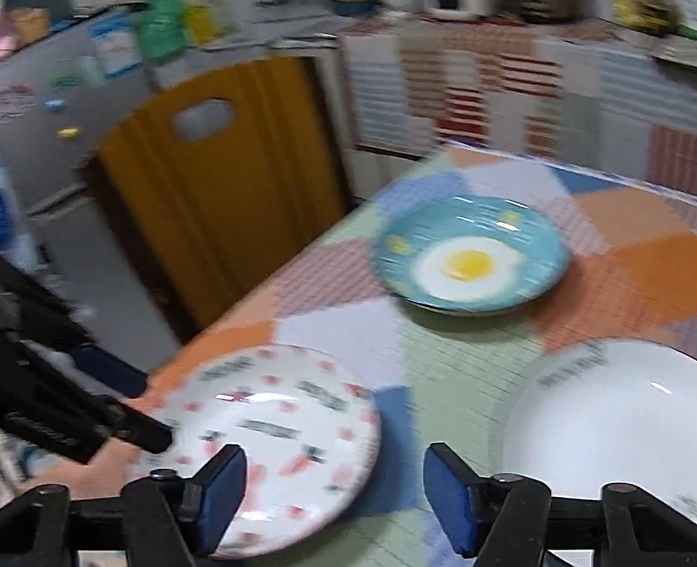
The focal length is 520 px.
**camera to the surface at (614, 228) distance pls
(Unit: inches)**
21.0 inches, roughly.

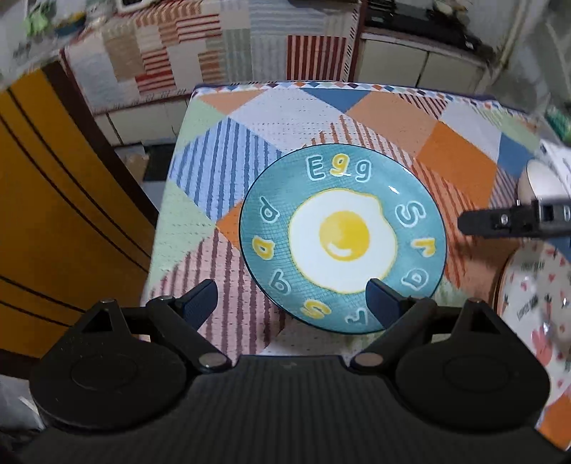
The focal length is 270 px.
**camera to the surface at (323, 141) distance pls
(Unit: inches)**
12.7 inches, roughly.

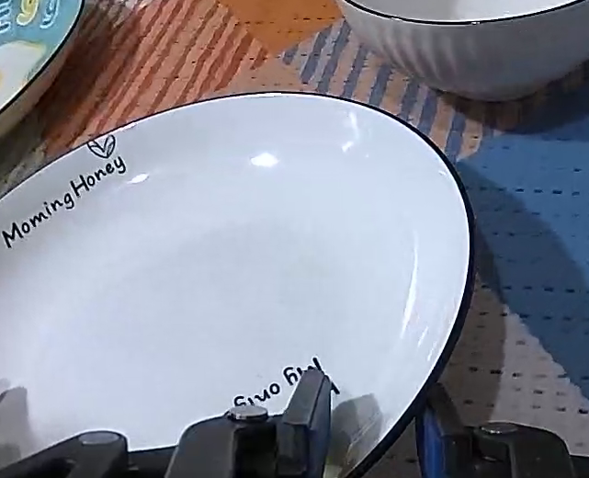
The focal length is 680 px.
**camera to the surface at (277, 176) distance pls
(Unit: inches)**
8.7 inches, roughly.

